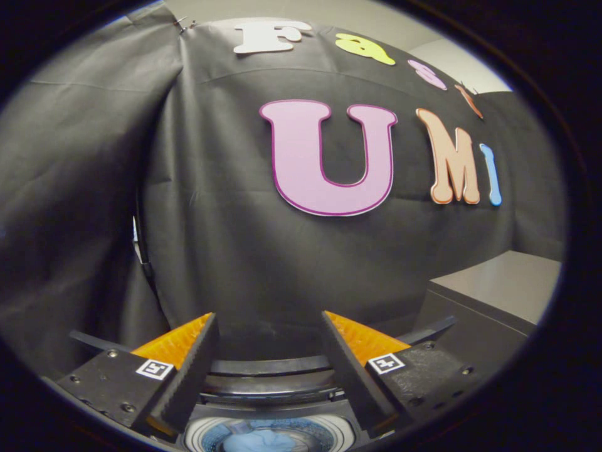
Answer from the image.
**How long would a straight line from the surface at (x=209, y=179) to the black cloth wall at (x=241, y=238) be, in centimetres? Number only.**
13.1

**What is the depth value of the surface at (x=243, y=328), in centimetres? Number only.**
34.3

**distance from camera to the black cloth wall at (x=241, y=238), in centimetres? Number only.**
33.8

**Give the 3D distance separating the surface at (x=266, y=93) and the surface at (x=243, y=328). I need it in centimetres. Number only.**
52.7

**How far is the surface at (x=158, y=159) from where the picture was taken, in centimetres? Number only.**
28.5

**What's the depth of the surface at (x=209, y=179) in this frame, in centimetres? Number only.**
32.3

